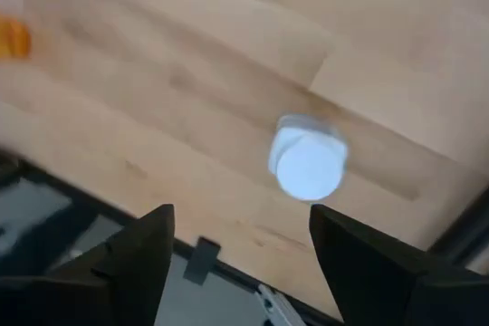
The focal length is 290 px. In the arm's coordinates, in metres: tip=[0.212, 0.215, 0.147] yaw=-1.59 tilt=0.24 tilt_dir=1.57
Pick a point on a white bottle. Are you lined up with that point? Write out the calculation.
White bottle: pixel (308, 158)
Spot straight below the gripper: (273, 124)
Error right in the picture ≈ 0.026 m
Error up in the picture ≈ -0.001 m
Picture right, in the arm's axes = (cos(yaw), sin(yaw)) = (cos(-1.59), sin(-1.59)) = (-0.019, -1.000)
Picture up, in the arm's axes = (-sin(yaw), cos(yaw)) = (1.000, -0.019)
Move = error right × picture right + error up × picture up = 0.026 × (-0.019, -1.000) + (-0.001) × (1.000, -0.019) = (-0.001, -0.026) m
Goal = tip + move = (0.212, 0.215) + (-0.001, -0.026) = (0.211, 0.189) m
Length of the move = √((-0.001)² + (-0.026)²) = 0.026 m
Lined up (within 0.02 m)? 0.026 ≥ 0.02, so no
